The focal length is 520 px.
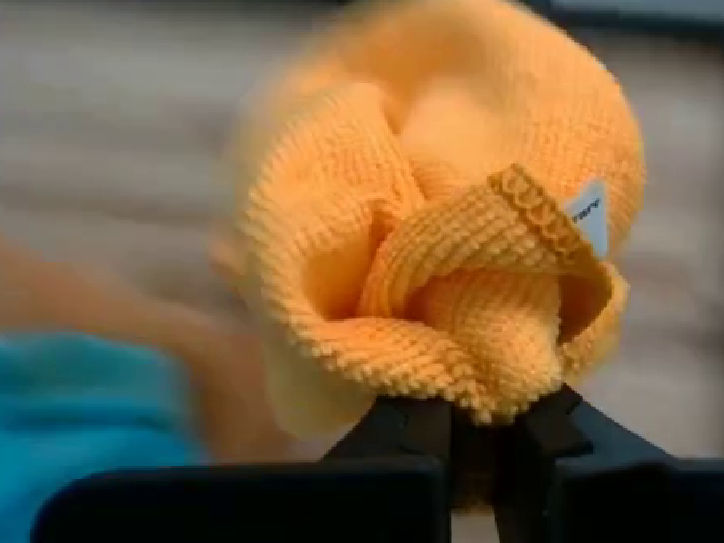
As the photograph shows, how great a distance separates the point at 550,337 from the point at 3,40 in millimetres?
397

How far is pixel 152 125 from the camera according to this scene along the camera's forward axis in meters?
0.323

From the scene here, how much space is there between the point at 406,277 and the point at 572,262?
27 millimetres

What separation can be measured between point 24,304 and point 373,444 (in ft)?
1.038

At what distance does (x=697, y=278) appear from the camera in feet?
0.853

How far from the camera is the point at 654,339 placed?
259mm

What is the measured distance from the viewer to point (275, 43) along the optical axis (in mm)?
321

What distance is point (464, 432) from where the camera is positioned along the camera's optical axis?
7.6 cm

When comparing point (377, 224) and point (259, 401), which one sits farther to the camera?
point (259, 401)

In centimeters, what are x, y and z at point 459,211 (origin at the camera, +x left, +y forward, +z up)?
(-1.6, 8.2, 1.0)

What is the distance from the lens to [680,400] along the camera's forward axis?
251 mm

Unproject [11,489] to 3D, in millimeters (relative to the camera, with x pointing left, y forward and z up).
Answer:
(130, 209, -82)

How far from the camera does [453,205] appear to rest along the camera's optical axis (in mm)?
83

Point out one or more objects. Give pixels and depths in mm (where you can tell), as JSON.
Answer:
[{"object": "orange towel", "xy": [502, 387], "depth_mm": 75}, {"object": "small white tag", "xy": [587, 217]}]

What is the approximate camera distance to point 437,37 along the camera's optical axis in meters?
0.117

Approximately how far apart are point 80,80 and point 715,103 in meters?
0.378

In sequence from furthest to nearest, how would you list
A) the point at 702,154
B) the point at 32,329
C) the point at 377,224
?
the point at 32,329
the point at 702,154
the point at 377,224

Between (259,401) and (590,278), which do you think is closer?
(590,278)
